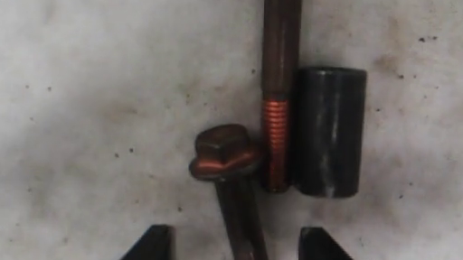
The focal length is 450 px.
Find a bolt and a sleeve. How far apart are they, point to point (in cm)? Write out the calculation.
Bolt: at (246, 249), depth ~ 12.5 cm
Sleeve: at (329, 133), depth ~ 11.5 cm
Gap in the image plane ~ 3.9 cm
Depth gap = 12.5 - 11.5 = 1.0 cm
Distance = sqrt(gap in the image plane**2 + depth gap**2) = sqrt(3.9**2 + 1.0**2) = 4.0 cm
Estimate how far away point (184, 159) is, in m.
0.12
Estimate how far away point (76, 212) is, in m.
0.12
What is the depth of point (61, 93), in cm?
11.6
